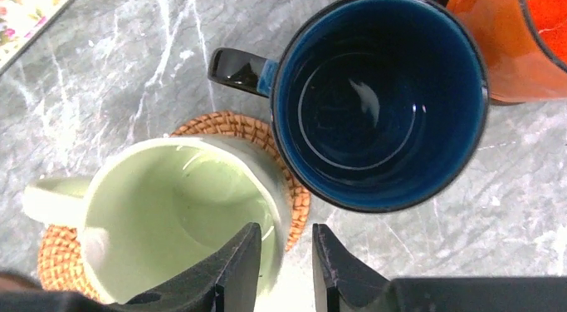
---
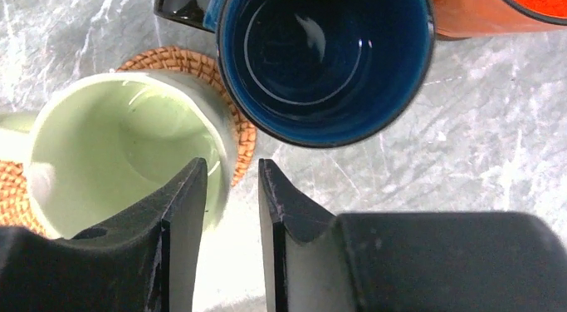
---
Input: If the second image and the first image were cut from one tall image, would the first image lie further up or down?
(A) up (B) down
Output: A
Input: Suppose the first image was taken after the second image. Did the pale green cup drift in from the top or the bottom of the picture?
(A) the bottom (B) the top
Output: B
